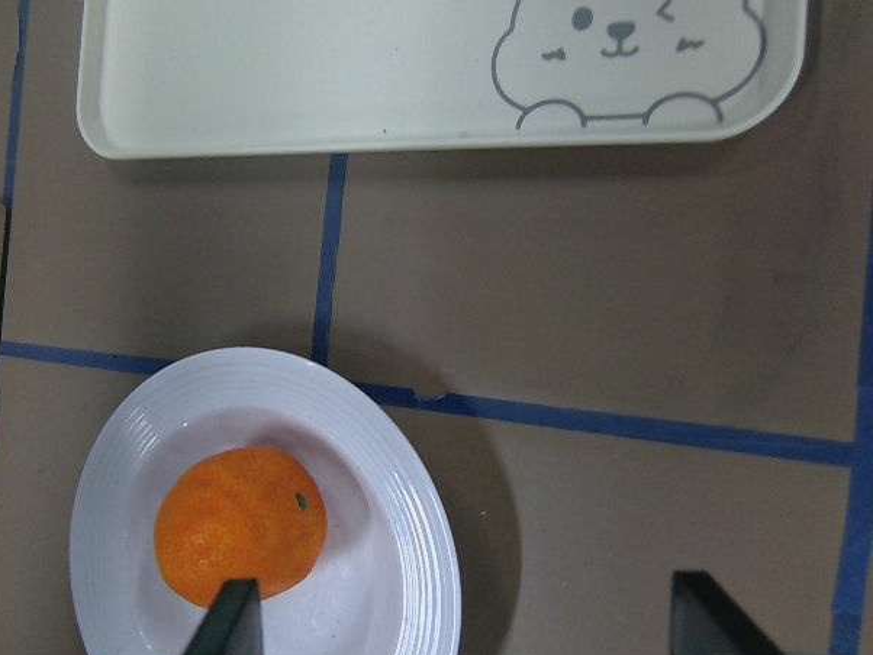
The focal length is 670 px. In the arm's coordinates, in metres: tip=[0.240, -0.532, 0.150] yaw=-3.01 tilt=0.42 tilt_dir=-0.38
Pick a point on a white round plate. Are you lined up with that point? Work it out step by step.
White round plate: pixel (369, 623)
Going straight down, the gripper lands at: (565, 503)
Offset right in the picture ≈ -0.095 m
Offset up in the picture ≈ -0.059 m
Picture right, in the arm's axes = (cos(yaw), sin(yaw)) = (cos(-3.01), sin(-3.01)) = (-0.991, -0.131)
Picture up, in the arm's axes = (-sin(yaw), cos(yaw)) = (0.131, -0.991)
Move = offset right · picture right + offset up · picture up = -0.095 · (-0.991, -0.131) + (-0.059) · (0.131, -0.991) = (0.086, 0.071) m
New position = tip + move = (0.240, -0.532) + (0.086, 0.071) = (0.326, -0.461) m
Length of the move = √(0.086² + 0.071²) = 0.112 m
Lined up (within 0.02 m)? 0.112 ≥ 0.02, so no
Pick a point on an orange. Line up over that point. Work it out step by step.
Orange: pixel (242, 515)
Going straight down, the gripper lands at: (565, 503)
Offset right in the picture ≈ -0.125 m
Offset up in the picture ≈ -0.001 m
Picture right, in the arm's axes = (cos(yaw), sin(yaw)) = (cos(-3.01), sin(-3.01)) = (-0.991, -0.131)
Picture up, in the arm's axes = (-sin(yaw), cos(yaw)) = (0.131, -0.991)
Move = offset right · picture right + offset up · picture up = -0.125 · (-0.991, -0.131) + (-0.001) · (0.131, -0.991) = (0.124, 0.017) m
New position = tip + move = (0.240, -0.532) + (0.124, 0.017) = (0.364, -0.515) m
Length of the move = √(0.124² + 0.017²) = 0.125 m
Lined up before moving (within 0.02 m)? 0.125 ≥ 0.02, so no
